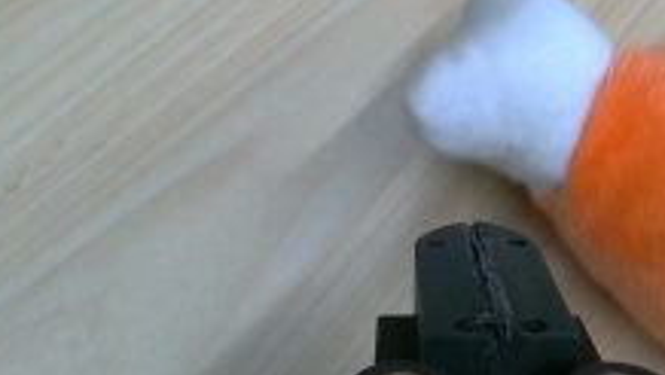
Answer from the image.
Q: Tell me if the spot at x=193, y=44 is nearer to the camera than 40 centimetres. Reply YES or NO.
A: YES
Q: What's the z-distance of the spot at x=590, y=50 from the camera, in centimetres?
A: around 12.1 centimetres
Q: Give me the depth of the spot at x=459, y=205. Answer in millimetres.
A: around 153 millimetres
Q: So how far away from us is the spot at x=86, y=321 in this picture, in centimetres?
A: around 14.6 centimetres
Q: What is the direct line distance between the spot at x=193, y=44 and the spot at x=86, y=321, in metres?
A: around 0.071 metres
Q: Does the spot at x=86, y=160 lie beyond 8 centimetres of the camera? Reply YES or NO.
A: YES
